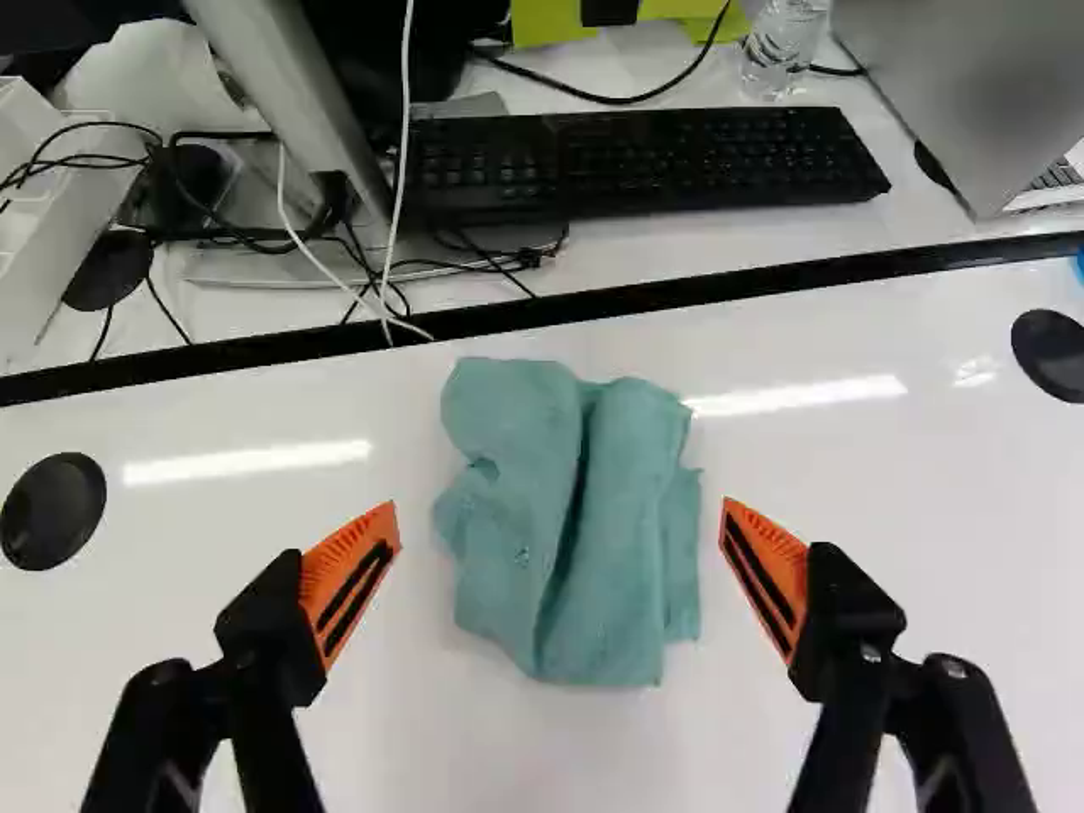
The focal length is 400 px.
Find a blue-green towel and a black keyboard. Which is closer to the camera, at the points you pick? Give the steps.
Blue-green towel: at (569, 515), depth ≈ 27.6 cm
Black keyboard: at (581, 165), depth ≈ 35.8 cm
Compare the depths: 27.6 < 35.8
Answer: blue-green towel
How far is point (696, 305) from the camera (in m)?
0.353
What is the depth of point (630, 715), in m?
0.253
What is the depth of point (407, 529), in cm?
29.2
